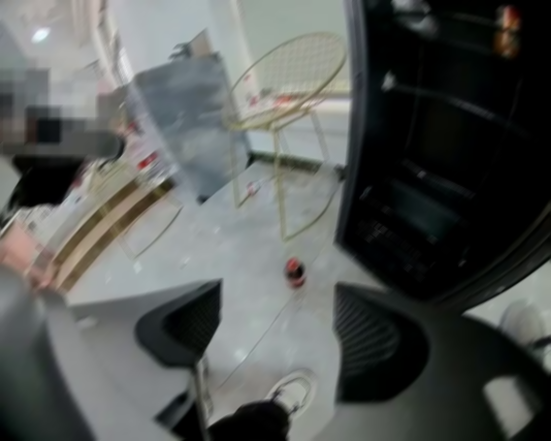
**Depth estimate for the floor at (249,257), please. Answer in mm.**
679 mm

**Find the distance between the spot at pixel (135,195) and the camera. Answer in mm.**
1156 mm

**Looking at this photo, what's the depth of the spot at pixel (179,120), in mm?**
666 mm

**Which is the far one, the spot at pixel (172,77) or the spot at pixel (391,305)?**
The spot at pixel (172,77)

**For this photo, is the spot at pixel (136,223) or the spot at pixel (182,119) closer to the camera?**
The spot at pixel (182,119)

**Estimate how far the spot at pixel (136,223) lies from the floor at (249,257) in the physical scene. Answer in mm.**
1088 mm

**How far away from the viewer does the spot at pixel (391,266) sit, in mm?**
446 mm

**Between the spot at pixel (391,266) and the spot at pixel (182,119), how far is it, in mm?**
1164 mm

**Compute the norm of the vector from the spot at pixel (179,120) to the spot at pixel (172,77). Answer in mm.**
236 mm

